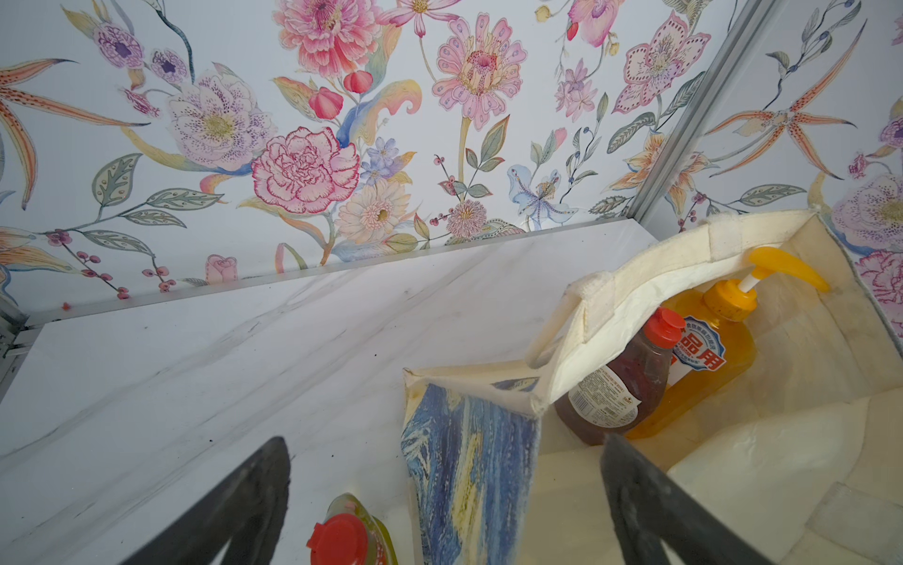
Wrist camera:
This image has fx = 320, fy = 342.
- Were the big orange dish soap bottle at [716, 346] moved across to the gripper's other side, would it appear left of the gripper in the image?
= yes
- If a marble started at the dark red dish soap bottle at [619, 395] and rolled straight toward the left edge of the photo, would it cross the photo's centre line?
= yes
